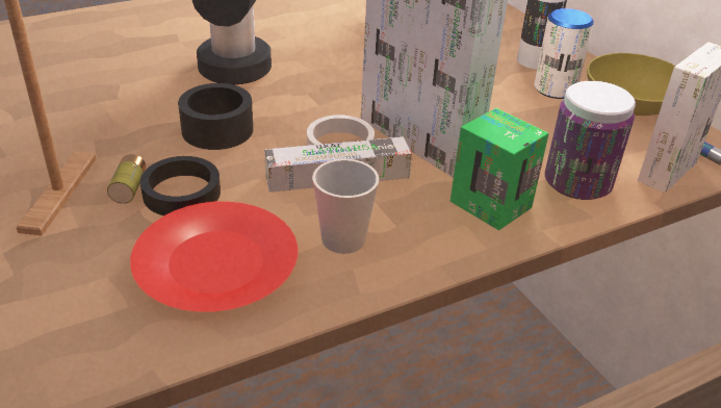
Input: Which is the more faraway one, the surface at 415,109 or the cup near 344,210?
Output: surface at 415,109
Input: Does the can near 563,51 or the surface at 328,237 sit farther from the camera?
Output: can near 563,51
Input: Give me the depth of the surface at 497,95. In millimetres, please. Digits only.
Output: 1168
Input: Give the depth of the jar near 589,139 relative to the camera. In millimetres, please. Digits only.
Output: 902
